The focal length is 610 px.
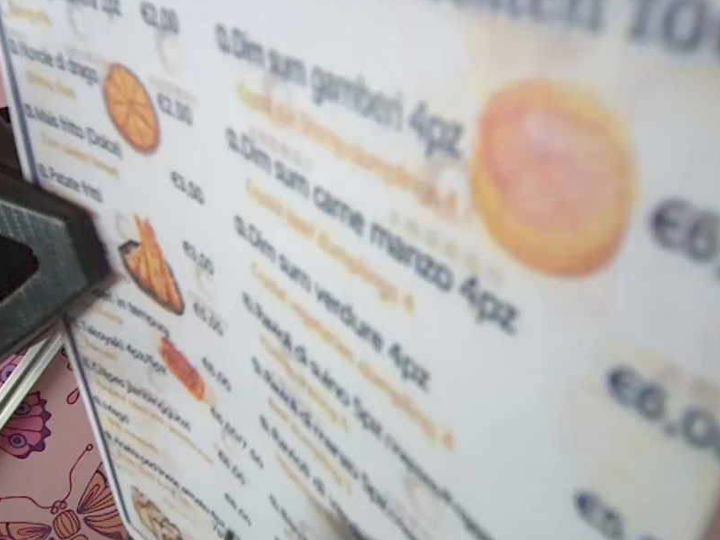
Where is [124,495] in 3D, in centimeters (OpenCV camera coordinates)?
(-7.3, 6.4, 19.3)

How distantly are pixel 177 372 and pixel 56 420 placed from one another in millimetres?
796

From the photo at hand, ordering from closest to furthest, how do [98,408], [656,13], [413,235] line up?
[656,13], [413,235], [98,408]

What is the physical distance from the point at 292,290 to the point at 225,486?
6.5cm

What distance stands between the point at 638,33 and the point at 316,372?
0.202 feet

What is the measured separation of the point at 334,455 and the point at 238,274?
0.03 metres

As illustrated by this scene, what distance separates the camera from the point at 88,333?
154 mm

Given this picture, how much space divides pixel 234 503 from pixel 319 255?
0.08 meters

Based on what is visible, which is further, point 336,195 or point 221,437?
point 221,437

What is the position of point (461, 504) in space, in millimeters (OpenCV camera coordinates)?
(12, 26, 76)

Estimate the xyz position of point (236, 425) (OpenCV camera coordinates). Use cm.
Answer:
(-2.3, 2.7, 11.8)

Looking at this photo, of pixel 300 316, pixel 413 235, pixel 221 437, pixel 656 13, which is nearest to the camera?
pixel 656 13

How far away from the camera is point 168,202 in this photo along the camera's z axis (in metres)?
0.10

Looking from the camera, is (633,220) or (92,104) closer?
(633,220)

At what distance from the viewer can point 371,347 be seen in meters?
0.08

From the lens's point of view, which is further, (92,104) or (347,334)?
(92,104)

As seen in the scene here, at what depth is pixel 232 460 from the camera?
0.13 m

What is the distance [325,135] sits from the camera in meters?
0.07

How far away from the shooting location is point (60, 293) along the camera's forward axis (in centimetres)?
13.5

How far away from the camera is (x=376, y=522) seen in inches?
3.67

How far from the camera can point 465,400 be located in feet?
0.22

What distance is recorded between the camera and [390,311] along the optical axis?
0.07m

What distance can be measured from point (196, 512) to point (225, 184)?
0.09m
